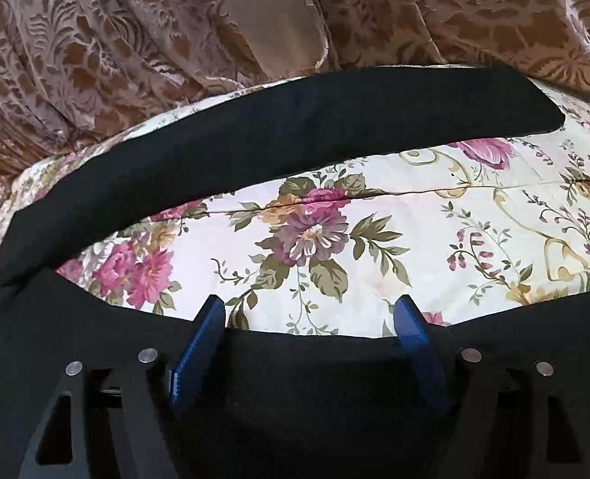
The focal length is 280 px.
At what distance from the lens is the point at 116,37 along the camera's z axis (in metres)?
0.28

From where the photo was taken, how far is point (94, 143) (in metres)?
0.43

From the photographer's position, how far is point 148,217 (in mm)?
200

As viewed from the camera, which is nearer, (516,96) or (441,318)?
(441,318)

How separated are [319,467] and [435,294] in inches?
3.62

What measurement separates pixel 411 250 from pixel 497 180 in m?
0.10

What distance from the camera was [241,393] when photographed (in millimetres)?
98

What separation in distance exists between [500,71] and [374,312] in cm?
34.1

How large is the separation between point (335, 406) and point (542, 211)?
17.3cm

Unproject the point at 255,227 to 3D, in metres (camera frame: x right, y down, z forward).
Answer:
(-0.024, -0.007, 0.170)

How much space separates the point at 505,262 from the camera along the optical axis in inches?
4.64

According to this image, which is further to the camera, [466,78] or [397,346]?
[466,78]

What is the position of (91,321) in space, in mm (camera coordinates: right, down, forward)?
(-125, 51, 132)

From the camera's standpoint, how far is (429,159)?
7.18 inches

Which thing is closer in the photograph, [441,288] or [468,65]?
[441,288]

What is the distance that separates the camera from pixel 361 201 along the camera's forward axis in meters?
0.17

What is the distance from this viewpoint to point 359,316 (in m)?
0.12

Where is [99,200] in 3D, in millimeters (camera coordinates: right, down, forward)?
(-158, -30, 184)

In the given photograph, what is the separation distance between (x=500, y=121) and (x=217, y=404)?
29.5 cm

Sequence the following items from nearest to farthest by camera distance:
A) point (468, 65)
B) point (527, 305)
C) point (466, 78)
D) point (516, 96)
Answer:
point (527, 305) < point (516, 96) < point (466, 78) < point (468, 65)

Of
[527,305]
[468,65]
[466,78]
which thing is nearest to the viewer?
[527,305]

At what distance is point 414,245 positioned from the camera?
139 millimetres

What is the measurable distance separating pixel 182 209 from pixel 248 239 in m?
0.07
